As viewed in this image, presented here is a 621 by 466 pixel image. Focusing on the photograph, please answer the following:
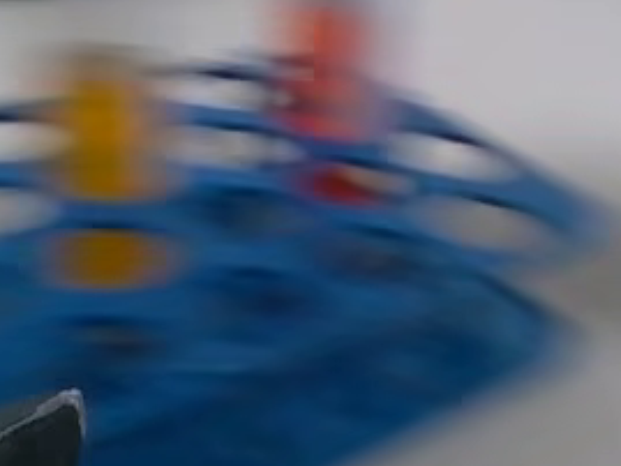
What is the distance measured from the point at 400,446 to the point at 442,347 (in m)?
0.03

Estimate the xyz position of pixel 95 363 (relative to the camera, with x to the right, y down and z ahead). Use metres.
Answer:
(-0.041, 0.025, 0.175)

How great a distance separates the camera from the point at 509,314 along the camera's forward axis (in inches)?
8.89

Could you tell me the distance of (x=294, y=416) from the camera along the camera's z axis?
19.0cm

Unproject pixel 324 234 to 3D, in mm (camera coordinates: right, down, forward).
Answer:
(3, 1, 219)

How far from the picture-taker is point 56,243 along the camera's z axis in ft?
0.67

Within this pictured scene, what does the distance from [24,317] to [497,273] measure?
10.8 cm

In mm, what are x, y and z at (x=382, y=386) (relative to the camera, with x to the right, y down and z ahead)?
(16, 35, 204)

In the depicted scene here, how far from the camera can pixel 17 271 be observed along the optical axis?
19.6 cm

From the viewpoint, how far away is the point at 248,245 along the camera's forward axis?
211mm

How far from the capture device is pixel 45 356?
174mm

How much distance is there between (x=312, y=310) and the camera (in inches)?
7.60

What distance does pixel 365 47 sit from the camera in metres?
0.25

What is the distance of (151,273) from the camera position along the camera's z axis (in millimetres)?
199

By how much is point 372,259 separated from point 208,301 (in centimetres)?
4.2
